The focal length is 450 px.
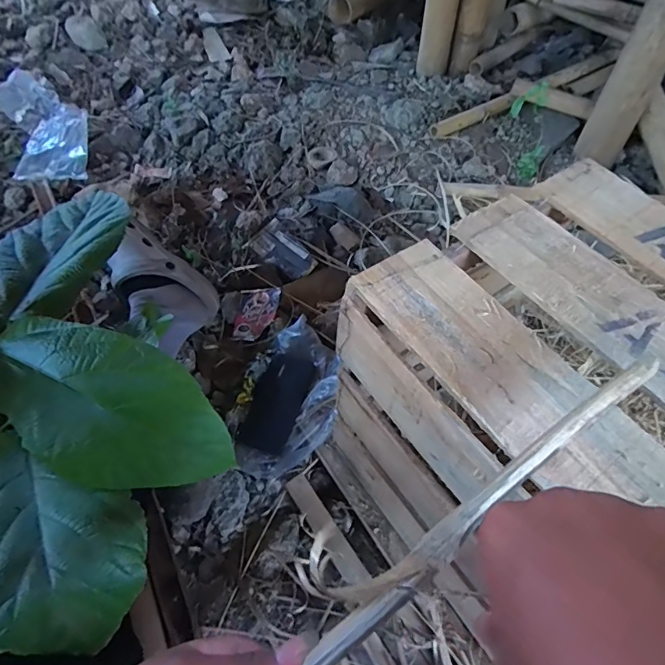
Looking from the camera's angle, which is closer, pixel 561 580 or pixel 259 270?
pixel 561 580

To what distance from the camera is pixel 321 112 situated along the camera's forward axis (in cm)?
112.9

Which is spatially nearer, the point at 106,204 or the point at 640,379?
the point at 640,379

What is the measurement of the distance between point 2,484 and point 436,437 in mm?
356

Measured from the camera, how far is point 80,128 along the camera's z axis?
101.4cm

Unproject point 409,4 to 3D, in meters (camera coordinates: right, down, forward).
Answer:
(0.243, -1.039, 1.436)

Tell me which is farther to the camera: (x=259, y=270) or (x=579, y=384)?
(x=259, y=270)

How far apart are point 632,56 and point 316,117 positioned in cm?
66.9

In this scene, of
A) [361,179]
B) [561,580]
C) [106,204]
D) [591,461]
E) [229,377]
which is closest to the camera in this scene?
[561,580]

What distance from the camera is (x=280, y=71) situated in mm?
1218

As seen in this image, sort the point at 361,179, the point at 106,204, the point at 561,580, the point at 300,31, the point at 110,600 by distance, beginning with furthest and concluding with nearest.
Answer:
1. the point at 300,31
2. the point at 361,179
3. the point at 106,204
4. the point at 110,600
5. the point at 561,580

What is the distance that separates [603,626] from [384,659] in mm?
508

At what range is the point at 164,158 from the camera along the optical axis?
103.4 cm

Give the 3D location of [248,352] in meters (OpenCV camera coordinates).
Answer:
(-0.147, 0.034, 0.788)

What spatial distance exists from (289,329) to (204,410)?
39.1 centimetres

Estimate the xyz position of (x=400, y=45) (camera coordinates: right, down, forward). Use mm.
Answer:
(195, -825, 1303)

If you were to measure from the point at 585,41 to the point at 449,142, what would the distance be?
63.5cm

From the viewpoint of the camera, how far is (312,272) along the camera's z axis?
2.927 ft

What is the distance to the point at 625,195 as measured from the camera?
47.7 cm

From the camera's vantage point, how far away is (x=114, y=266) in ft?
2.381

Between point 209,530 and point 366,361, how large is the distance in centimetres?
38.2

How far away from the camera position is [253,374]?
0.738 metres

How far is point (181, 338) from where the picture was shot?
0.767m
